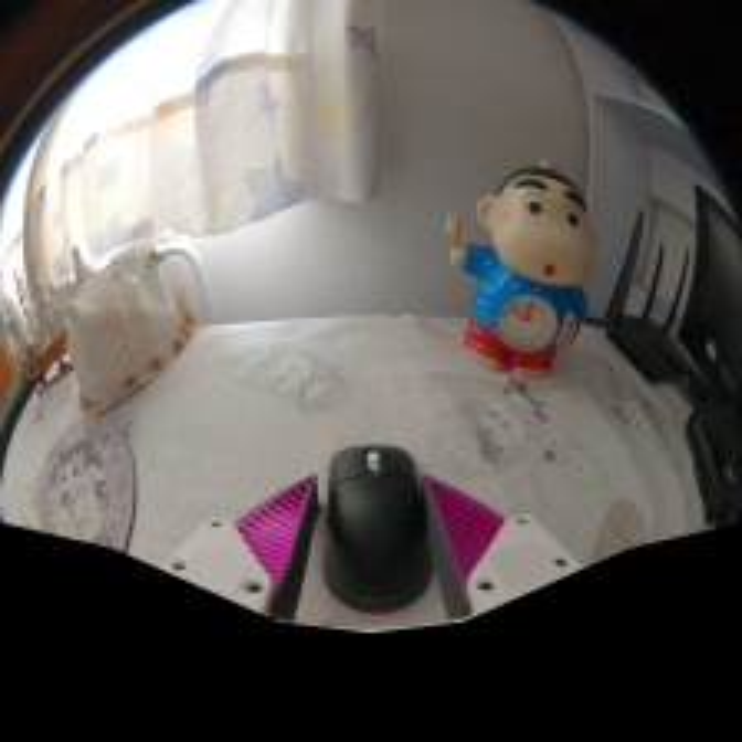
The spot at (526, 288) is 100 mm above the work surface.
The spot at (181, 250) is 70 mm above the work surface.
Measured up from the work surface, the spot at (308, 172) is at 180 mm.
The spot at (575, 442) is 0 mm above the work surface.
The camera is 199 mm above the work surface.
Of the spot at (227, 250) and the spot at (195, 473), the spot at (195, 473) is lower.
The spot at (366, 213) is 88 mm above the work surface.
